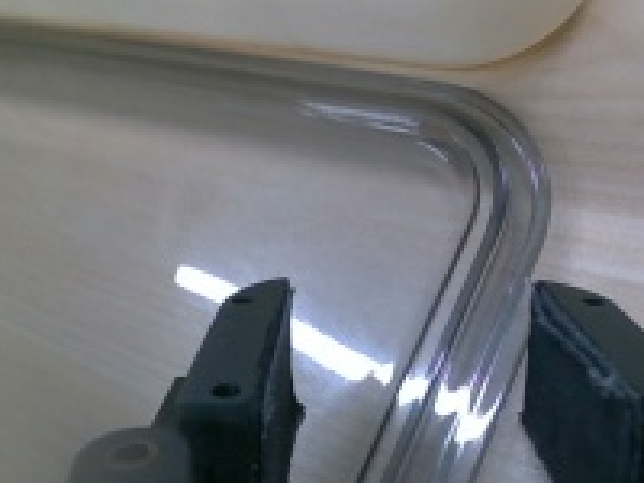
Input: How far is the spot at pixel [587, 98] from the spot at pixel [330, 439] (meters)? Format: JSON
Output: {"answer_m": 0.080}
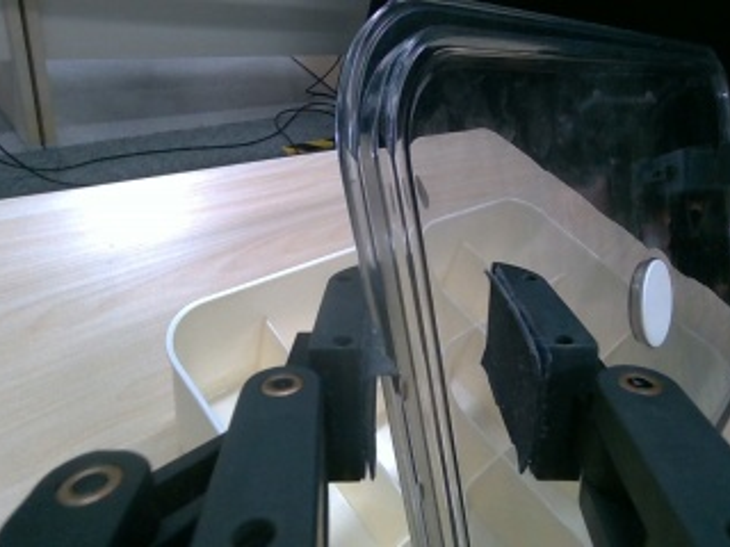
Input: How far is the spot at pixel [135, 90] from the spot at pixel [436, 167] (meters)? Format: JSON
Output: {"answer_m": 1.778}
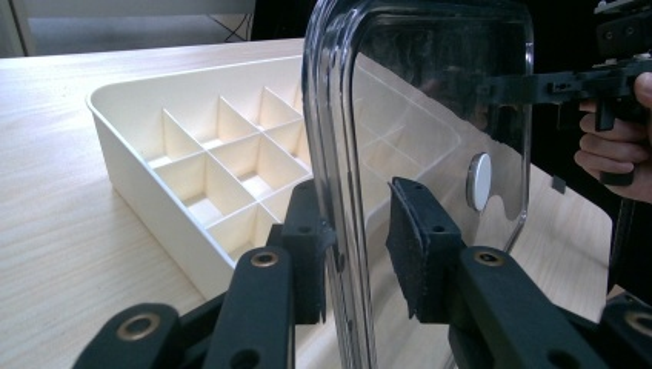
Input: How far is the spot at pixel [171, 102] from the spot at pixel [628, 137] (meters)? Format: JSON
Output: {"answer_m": 0.399}
